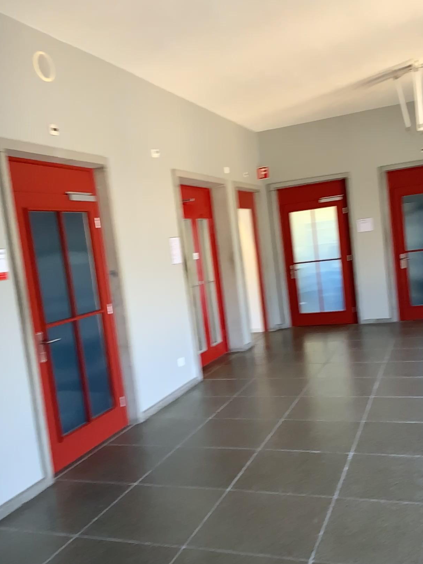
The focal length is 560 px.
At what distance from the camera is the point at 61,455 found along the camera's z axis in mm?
4170

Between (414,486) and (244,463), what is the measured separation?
45.9 inches

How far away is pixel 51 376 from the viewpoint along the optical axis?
417 cm

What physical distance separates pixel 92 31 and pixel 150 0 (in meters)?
0.73

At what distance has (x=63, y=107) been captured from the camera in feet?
15.0

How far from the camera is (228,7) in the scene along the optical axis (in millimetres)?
4340

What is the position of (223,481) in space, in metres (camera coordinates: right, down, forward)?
(0.08, 1.31, 3.65)

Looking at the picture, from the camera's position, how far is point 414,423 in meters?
4.25

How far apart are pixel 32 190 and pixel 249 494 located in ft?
8.71

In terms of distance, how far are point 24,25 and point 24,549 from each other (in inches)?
140

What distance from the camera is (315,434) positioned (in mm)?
4286

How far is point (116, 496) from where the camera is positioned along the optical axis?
11.8 feet

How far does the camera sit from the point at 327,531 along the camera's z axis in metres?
2.88

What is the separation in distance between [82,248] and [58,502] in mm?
2061

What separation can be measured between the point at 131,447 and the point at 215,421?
0.79 meters

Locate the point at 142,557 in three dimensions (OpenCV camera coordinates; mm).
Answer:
(-355, 1416, 2854)

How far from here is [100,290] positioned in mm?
4922

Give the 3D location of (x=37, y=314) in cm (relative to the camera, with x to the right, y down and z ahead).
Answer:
(-125, 23, 404)
